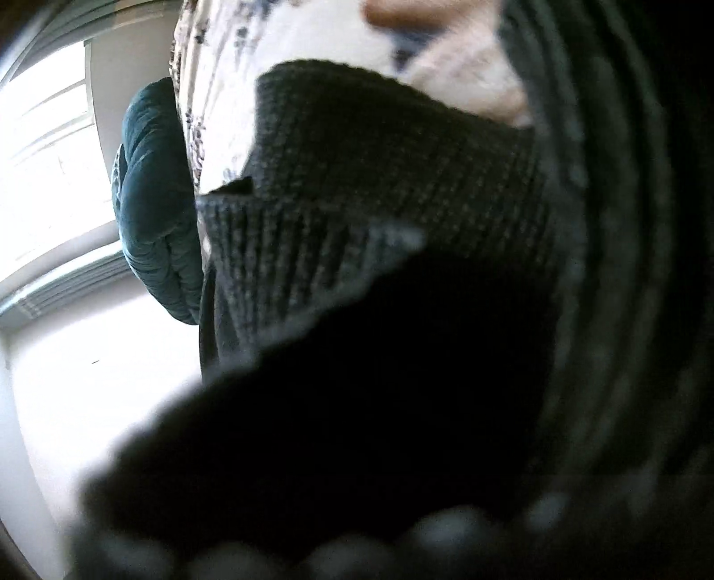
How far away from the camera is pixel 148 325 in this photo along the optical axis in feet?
5.923

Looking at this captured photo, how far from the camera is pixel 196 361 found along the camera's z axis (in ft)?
6.188

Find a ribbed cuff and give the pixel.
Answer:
(313, 250)
